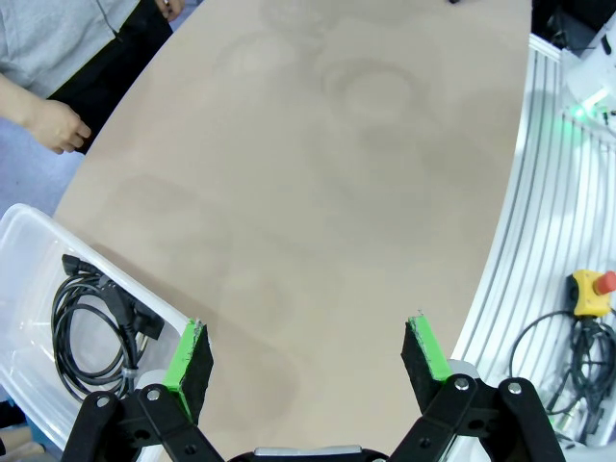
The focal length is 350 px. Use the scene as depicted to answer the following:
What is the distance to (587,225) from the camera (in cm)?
55.2

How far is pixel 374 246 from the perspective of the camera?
41.2 cm

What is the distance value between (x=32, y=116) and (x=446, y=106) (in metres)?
0.694

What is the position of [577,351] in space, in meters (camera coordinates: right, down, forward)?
(0.485, 0.208, 0.470)

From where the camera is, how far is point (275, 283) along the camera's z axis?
40.8 centimetres

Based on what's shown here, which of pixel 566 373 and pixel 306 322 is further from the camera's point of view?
pixel 566 373

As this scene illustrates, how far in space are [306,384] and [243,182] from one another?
260 mm

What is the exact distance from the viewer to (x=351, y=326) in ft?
1.283

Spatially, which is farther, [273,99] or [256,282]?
[273,99]

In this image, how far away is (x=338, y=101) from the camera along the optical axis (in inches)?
18.24

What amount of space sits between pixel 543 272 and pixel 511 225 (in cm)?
10.9

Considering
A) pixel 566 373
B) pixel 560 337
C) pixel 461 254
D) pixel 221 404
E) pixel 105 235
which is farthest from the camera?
pixel 560 337

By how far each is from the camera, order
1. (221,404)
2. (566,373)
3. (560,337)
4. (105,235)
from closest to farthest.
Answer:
1. (221,404)
2. (105,235)
3. (566,373)
4. (560,337)

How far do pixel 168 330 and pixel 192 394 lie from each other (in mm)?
324

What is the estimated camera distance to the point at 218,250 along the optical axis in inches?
16.56

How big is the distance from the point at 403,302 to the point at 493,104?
0.333 metres

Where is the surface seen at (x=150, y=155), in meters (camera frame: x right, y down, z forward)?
(-0.225, -0.116, 0.460)

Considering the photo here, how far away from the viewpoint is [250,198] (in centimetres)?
43.4

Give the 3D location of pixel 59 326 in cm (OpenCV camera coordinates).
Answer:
(-32.2, 11.7, 36.2)

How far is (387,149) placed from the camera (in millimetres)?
442

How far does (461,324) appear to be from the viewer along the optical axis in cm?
38.4

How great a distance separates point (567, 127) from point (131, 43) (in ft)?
3.170

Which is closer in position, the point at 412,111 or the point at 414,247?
the point at 414,247
